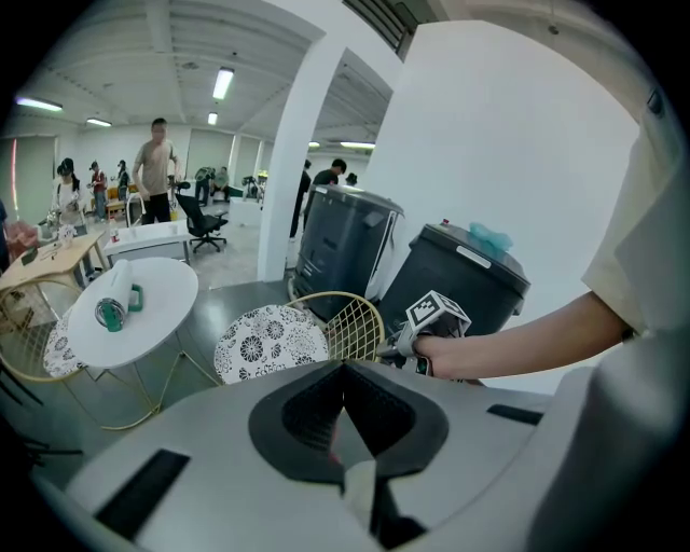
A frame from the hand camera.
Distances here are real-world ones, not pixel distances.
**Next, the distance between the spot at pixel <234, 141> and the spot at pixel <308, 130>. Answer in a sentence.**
The straight-line distance between the spot at pixel <234, 141> and the spot at pixel <308, 130> is 545.0 centimetres.

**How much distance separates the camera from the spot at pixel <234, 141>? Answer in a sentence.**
The camera is separated from the spot at pixel <234, 141> by 382.3 centimetres.

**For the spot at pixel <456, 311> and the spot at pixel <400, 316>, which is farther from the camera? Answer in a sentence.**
For the spot at pixel <456, 311> versus the spot at pixel <400, 316>, the deeper object is the spot at pixel <400, 316>.

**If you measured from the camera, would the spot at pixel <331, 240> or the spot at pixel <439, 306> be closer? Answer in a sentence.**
Depth-wise, of the spot at pixel <331, 240> and the spot at pixel <439, 306>, the nearer is the spot at pixel <439, 306>.

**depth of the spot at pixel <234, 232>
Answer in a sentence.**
Measured from the camera, the spot at pixel <234, 232> is 308.7 centimetres away.

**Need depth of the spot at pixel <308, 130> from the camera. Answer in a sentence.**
The distance between the camera and the spot at pixel <308, 130> comes out to 103.3 centimetres.

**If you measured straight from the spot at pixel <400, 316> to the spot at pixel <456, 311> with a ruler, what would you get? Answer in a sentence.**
As the crow flies, the spot at pixel <400, 316> to the spot at pixel <456, 311> is 56.7 centimetres.

